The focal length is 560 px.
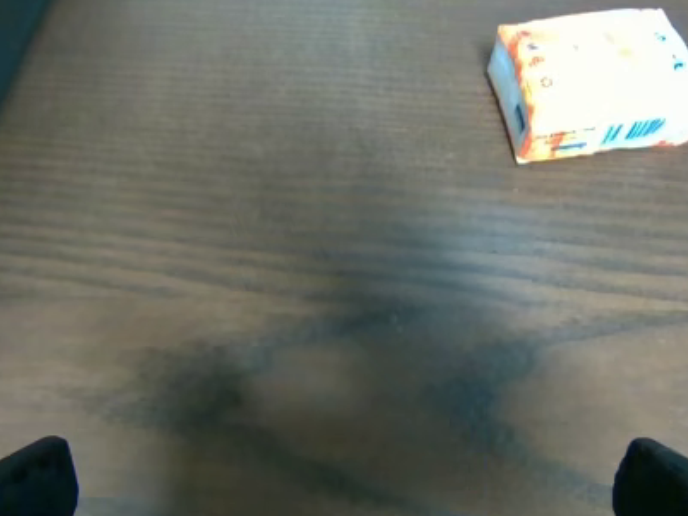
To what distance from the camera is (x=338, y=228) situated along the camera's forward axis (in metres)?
0.21

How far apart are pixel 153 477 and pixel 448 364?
0.10 metres

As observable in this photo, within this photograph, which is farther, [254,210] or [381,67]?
[381,67]

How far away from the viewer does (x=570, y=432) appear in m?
0.18

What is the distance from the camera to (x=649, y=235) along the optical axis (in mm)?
214

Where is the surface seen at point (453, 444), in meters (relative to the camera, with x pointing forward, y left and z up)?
(0.181, -0.036, -0.061)

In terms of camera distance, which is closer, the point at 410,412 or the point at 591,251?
the point at 410,412

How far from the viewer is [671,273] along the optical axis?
0.21 meters

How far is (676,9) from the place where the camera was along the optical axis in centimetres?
26.5

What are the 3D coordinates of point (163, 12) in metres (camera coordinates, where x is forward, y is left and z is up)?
(0.265, 0.085, 0.116)

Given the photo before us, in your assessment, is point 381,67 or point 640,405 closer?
point 640,405

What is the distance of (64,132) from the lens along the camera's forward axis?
23.5 cm

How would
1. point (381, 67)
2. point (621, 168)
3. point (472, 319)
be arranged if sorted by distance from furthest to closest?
point (381, 67)
point (621, 168)
point (472, 319)

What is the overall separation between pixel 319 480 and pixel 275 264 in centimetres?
7.8

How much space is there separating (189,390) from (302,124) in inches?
4.62

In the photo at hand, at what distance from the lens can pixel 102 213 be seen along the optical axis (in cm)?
21.8

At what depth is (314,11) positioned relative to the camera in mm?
264

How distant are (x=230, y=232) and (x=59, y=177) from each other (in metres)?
0.08

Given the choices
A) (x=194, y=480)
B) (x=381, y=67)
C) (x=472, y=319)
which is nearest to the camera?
(x=194, y=480)

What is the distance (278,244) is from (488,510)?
0.12 metres

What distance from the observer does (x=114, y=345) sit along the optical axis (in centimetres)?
19.6

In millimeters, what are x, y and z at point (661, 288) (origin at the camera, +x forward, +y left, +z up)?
(204, -117, -11)

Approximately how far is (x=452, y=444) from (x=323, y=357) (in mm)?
52
